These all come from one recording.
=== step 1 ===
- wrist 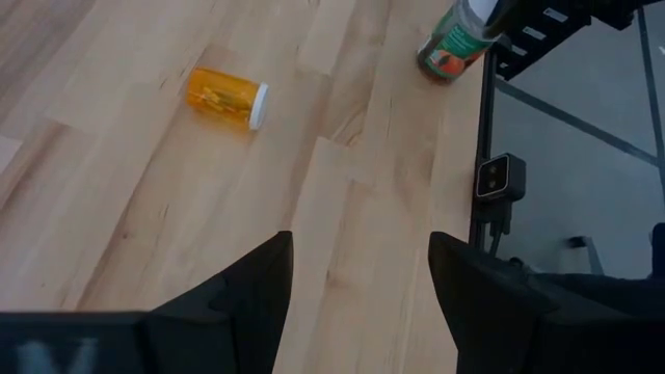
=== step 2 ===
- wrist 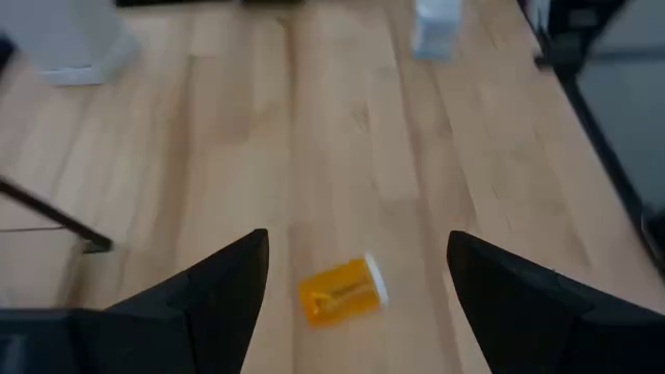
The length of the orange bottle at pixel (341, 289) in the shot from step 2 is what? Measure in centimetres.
7.0
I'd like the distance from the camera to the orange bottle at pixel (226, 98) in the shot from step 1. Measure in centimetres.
30.2
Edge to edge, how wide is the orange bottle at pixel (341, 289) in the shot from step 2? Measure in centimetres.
4.3
